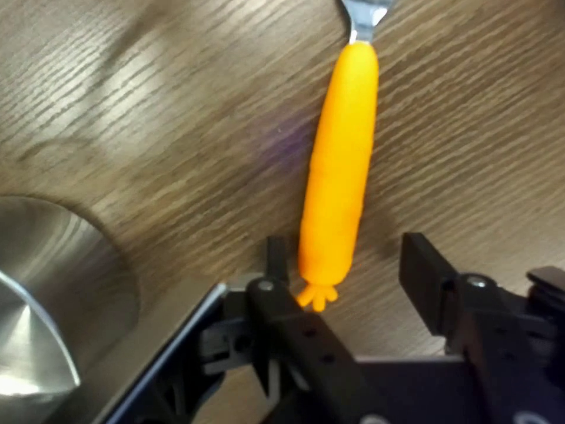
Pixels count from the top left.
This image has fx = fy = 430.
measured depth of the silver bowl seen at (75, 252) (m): 0.154
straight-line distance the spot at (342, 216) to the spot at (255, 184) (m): 0.036
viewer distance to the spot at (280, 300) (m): 0.112
